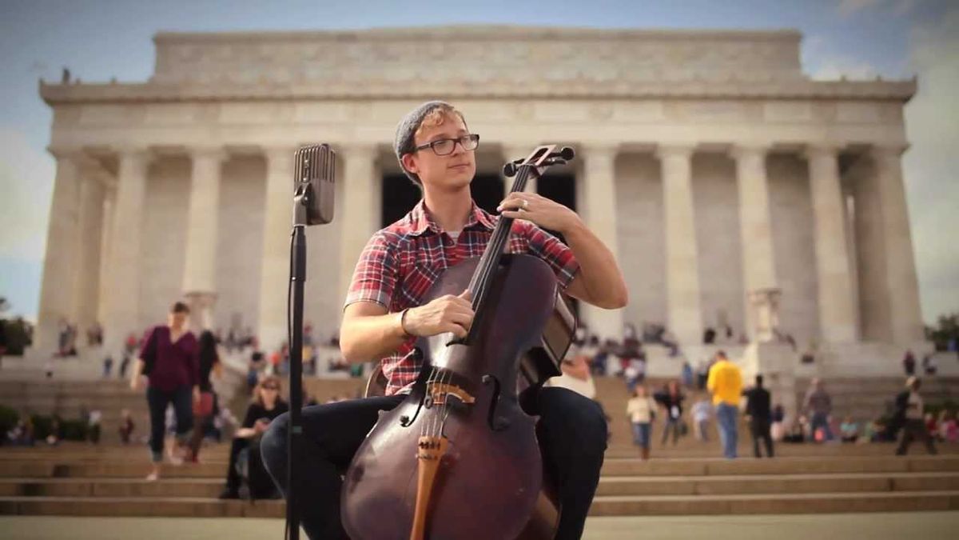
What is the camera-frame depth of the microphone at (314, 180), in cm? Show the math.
Opposite edges: (315, 144), (313, 225)
Real size across the line of sight ~ 37.0 cm
Apparent size = sqrt((315 - 313)**2 + (225 - 144)**2) = 81 px
Focal length ~ 850 px
Distance from the camera = focal length * real size / apparent size = 850 * 37.0 / 81 = 388.3 cm
